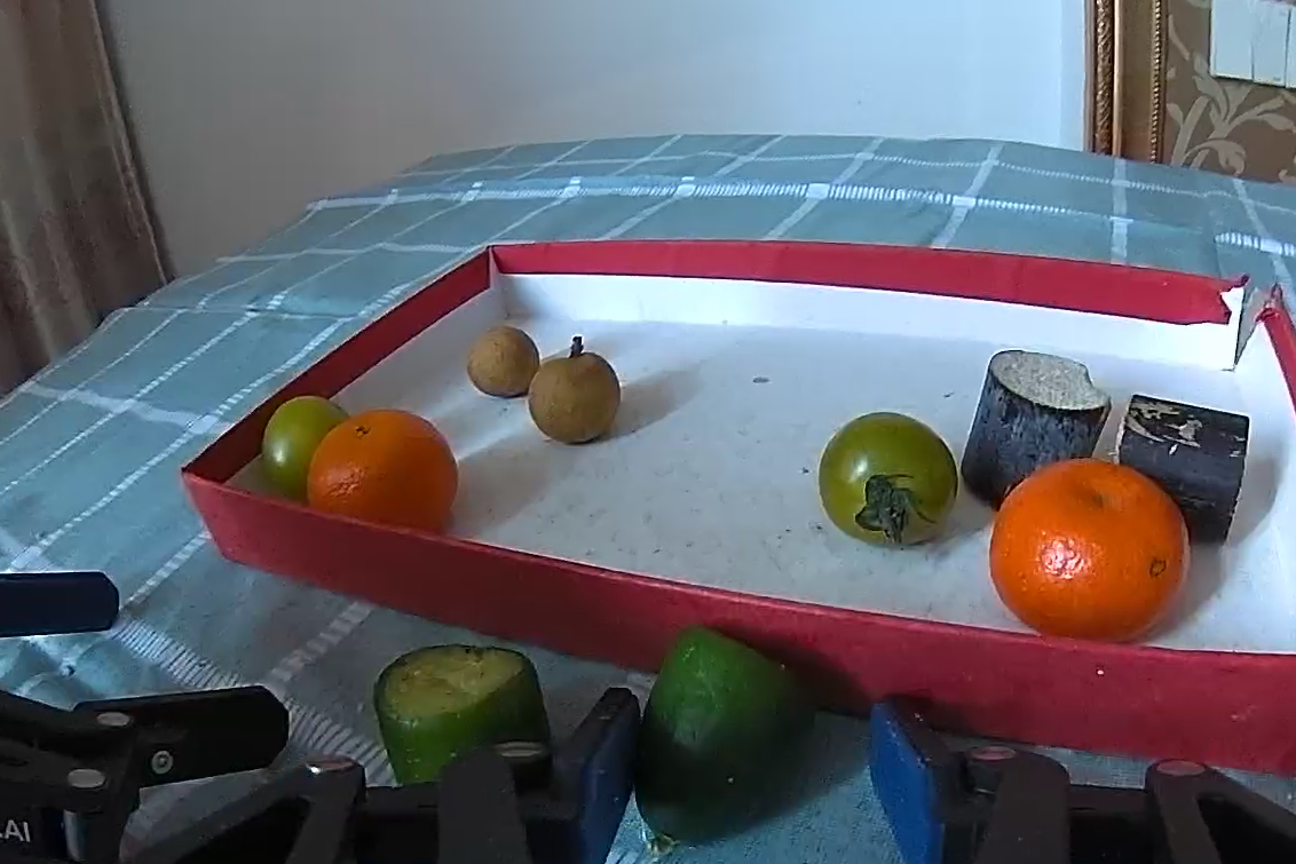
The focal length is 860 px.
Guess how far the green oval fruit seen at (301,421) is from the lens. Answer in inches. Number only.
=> 9.6
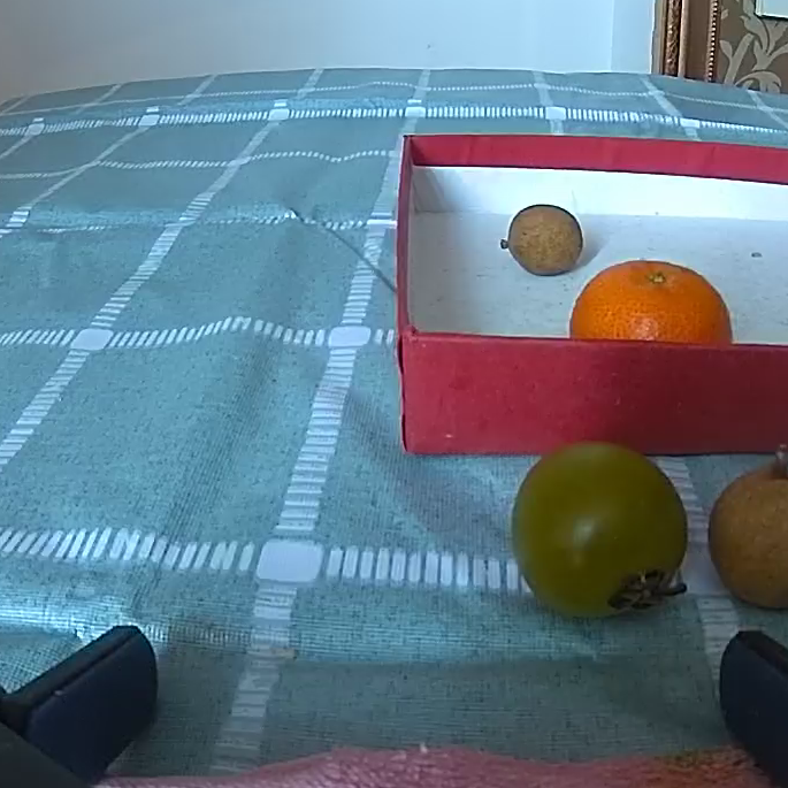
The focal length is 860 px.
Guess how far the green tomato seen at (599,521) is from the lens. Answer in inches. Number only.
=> 6.0
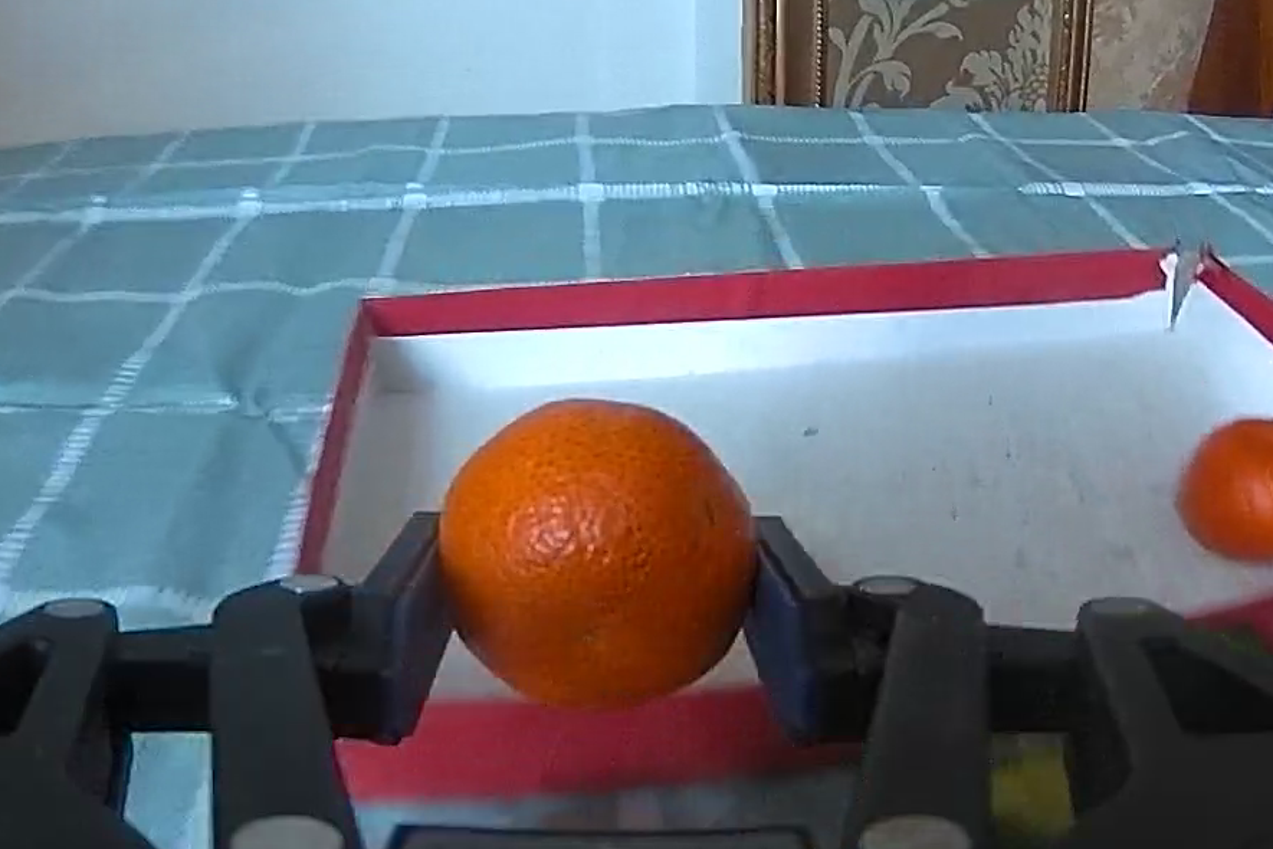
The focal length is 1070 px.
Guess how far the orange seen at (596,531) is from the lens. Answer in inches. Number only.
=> 4.9
